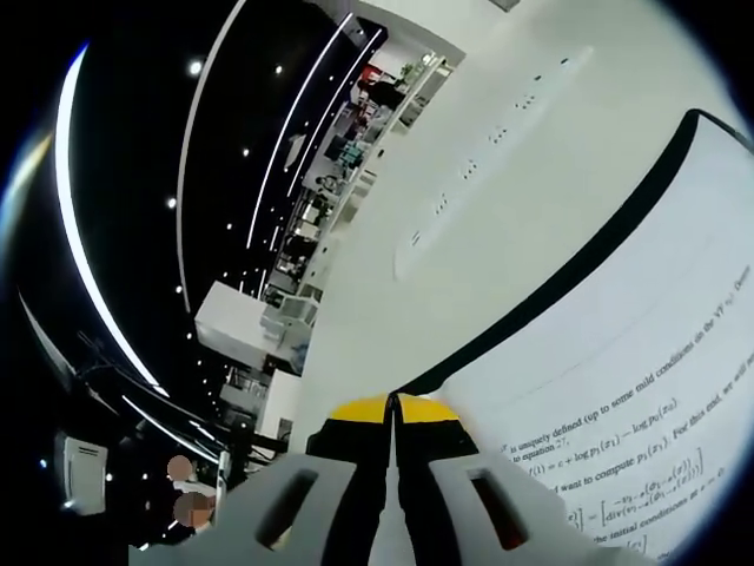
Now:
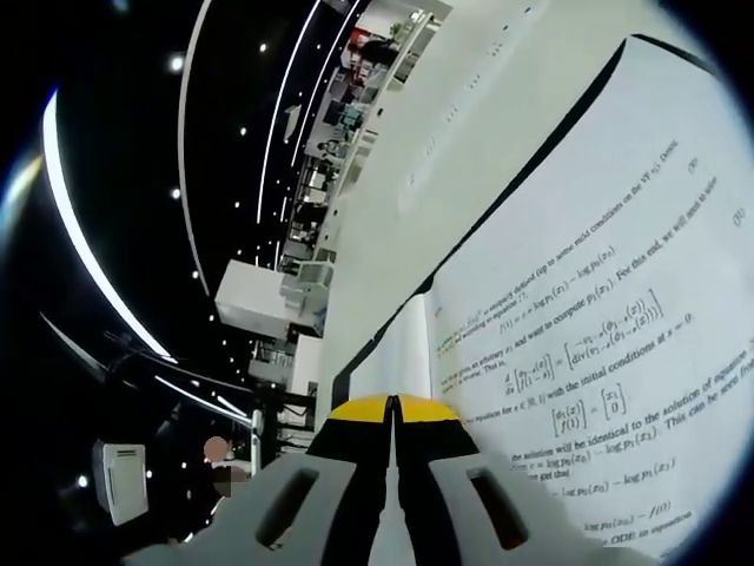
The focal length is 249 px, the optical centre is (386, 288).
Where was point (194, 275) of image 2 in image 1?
[178, 289]
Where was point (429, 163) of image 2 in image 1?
[438, 224]
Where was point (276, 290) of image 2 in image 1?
[256, 319]
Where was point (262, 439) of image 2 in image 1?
[228, 481]
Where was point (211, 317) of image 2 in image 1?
[189, 335]
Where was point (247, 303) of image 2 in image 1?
[227, 327]
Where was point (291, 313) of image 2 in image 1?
[269, 344]
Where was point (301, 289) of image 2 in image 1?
[281, 322]
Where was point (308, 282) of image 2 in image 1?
[289, 316]
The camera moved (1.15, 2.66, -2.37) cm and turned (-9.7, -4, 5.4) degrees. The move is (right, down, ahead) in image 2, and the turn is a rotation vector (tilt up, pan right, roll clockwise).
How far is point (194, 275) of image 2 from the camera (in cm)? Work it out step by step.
Match in image 1: (178, 289)
Lens distortion: too large to triangulate
Estimated depth ≈ 307.4 cm
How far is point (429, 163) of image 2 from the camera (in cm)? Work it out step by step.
Match in image 1: (438, 224)
Lens distortion: too large to triangulate
Estimated depth ≈ 22.2 cm
